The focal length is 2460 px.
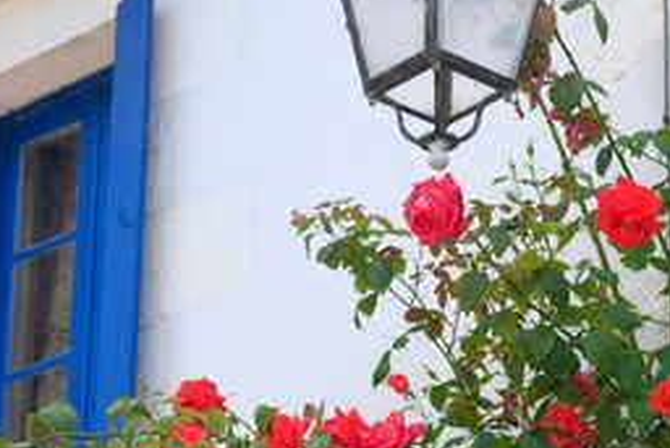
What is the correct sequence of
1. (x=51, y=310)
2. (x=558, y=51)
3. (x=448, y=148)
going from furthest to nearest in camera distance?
(x=51, y=310)
(x=558, y=51)
(x=448, y=148)

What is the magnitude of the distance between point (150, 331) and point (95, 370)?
230 millimetres

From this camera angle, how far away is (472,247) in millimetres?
5564

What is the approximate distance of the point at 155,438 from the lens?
15.9 ft

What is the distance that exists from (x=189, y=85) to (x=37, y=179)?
37.1 inches

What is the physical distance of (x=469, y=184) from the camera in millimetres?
5857

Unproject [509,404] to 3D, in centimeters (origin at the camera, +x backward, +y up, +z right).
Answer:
(-480, -35, 34)

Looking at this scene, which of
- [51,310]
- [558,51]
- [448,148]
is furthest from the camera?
[51,310]

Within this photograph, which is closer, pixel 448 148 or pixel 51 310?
pixel 448 148

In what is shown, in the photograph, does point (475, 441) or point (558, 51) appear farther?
point (558, 51)

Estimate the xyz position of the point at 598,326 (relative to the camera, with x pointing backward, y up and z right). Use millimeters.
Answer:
(-4618, -190, 488)

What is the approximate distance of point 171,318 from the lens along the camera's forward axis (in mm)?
6424

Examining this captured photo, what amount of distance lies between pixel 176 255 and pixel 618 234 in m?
2.19

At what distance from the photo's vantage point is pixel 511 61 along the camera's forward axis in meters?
4.70

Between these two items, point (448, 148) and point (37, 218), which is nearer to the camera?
point (448, 148)

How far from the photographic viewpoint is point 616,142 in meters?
4.86

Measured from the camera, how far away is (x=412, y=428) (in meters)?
4.91

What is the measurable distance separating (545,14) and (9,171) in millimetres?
2908

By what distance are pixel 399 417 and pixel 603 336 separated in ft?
1.72

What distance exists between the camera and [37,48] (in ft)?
23.5

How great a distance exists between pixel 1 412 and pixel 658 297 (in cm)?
247

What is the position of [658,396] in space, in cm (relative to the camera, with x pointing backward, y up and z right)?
(-436, -30, 57)

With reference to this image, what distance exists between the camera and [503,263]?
16.1ft
